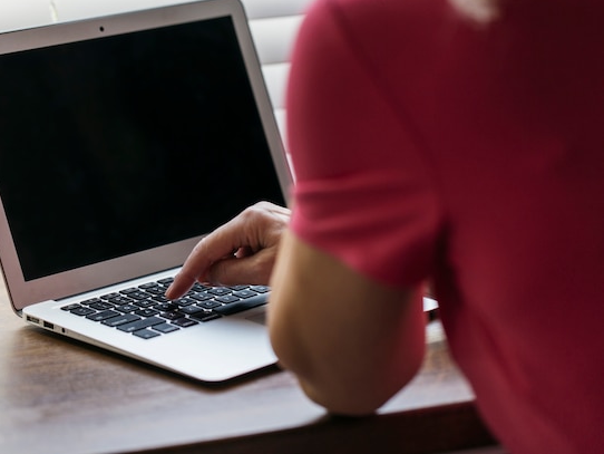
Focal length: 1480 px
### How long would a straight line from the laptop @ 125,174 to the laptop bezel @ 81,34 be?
Estimated: 0.121 m.

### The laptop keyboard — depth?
It's about 1.116 m away.

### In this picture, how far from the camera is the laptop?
Its depth is about 1.234 m.

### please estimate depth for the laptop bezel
Somewhere near 1.226 m.

